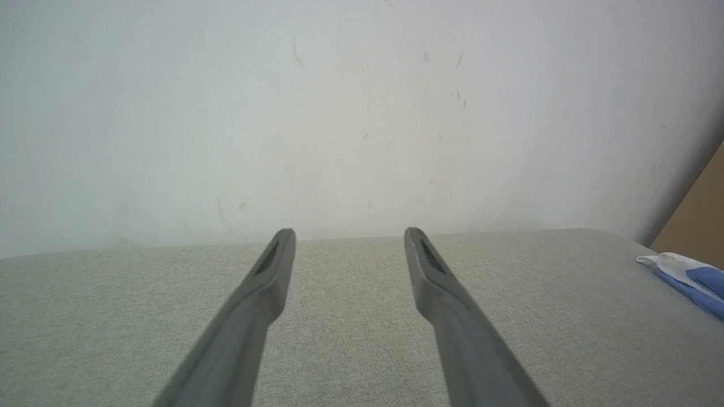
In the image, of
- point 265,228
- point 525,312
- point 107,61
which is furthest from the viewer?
point 265,228

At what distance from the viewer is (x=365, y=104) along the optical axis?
1.450ft

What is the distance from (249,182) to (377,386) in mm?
355

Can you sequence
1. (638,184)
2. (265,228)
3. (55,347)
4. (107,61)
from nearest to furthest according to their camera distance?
(55,347), (107,61), (265,228), (638,184)

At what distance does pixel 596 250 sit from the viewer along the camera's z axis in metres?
0.439

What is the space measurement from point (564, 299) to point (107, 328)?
1.465ft

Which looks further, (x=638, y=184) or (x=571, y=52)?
(x=638, y=184)

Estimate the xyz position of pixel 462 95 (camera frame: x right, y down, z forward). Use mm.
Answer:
(179, -175, 482)

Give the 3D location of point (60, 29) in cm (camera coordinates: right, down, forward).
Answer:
(-34.6, -19.3, 29.9)

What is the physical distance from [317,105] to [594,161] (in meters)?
0.688

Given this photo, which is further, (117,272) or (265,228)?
(265,228)

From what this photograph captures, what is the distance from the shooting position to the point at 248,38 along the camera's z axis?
0.357 metres

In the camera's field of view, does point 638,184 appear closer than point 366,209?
No

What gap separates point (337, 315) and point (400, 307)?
0.202 feet

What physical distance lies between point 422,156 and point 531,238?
229 millimetres

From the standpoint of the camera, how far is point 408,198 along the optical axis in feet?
1.815

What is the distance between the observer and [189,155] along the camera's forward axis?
405 mm

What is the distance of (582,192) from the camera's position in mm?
707

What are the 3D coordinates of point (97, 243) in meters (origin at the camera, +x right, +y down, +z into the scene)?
(-0.420, 0.077, 0.431)

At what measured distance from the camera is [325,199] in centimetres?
50.3

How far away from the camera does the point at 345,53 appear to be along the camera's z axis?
0.398 meters

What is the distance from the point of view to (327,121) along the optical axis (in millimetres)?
437

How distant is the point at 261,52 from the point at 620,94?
0.742m
